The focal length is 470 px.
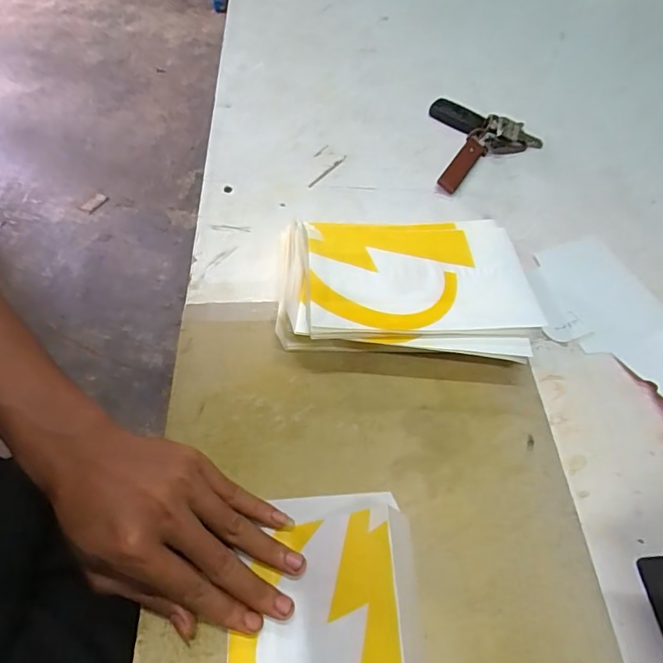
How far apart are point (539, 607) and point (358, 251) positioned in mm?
278

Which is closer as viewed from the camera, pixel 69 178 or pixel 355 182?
pixel 355 182

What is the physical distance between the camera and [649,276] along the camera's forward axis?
0.419m

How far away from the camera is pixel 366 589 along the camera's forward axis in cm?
25.3

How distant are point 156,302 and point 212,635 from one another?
111.8 centimetres

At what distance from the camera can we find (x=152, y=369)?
1.187m

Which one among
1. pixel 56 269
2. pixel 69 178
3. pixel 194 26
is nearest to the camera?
pixel 56 269

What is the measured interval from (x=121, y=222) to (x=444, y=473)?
142.0 centimetres

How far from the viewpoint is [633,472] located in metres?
0.332

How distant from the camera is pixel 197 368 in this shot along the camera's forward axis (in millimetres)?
368

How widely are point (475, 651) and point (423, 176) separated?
0.412 m

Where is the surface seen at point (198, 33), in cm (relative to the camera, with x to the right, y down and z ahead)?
(-60.2, -134.5, 209.9)

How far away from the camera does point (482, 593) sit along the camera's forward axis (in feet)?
0.946

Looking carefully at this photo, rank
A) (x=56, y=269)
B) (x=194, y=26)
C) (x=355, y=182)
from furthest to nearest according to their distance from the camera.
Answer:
(x=194, y=26) > (x=56, y=269) > (x=355, y=182)

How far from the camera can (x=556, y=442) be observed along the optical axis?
1.119 ft

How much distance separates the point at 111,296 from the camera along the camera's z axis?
1.302 metres

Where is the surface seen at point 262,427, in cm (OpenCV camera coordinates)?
(-5.1, 7.1, 34.2)

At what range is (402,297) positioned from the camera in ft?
1.171

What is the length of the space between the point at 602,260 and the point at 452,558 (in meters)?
0.303

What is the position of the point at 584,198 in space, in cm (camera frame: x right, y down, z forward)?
(25.9, -13.6, 47.5)

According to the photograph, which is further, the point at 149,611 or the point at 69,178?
the point at 69,178

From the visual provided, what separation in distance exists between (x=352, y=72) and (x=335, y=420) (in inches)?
18.67

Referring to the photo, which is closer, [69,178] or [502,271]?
[502,271]
